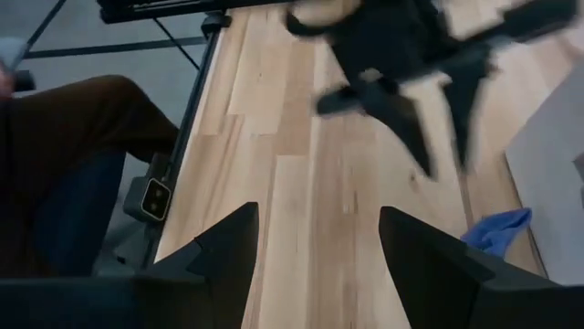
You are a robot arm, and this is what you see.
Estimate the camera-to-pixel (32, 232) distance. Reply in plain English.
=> In camera coordinates, pixel (32, 232) has a depth of 19.8 in.
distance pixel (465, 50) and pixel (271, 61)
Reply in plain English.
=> A string stretched from pixel (465, 50) to pixel (271, 61) would measure 13.5 in.
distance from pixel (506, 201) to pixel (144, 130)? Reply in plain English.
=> Between pixel (506, 201) and pixel (144, 130), the distance is 32.8 in.
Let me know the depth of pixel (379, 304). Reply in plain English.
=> The range from the camera to pixel (379, 304) is 11.6 in.
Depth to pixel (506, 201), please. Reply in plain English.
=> Pixel (506, 201) sits 12.7 in from the camera.
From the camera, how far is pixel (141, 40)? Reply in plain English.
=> Pixel (141, 40) lies at roughly 72.0 in from the camera.
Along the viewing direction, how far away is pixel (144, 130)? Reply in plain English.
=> The estimated depth of pixel (144, 130) from the camera is 32.4 in.
